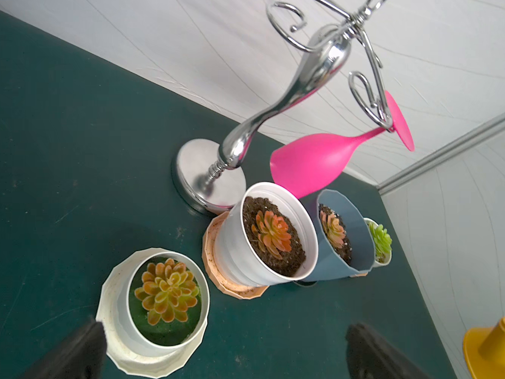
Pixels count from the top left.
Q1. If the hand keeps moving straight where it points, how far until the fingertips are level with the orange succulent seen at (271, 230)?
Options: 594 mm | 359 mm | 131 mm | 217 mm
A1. 217 mm

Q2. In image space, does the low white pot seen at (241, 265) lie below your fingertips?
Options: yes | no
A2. no

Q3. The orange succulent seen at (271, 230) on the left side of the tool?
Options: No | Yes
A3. No

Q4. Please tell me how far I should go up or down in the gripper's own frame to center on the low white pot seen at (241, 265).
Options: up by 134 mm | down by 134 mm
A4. down by 134 mm

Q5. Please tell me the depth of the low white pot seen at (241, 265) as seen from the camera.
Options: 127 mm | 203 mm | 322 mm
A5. 322 mm

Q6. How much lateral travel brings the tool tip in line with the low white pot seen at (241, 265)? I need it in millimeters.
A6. right by 19 mm

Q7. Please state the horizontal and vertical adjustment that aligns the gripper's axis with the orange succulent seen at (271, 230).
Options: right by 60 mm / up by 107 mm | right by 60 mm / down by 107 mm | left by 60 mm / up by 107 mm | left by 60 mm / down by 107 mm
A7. right by 60 mm / down by 107 mm

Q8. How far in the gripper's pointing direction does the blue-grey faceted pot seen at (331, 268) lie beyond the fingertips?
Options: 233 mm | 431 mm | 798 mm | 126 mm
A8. 233 mm

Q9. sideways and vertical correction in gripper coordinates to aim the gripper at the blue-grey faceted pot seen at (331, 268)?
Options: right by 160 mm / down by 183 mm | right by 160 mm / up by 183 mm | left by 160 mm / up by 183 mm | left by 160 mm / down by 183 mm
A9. right by 160 mm / down by 183 mm

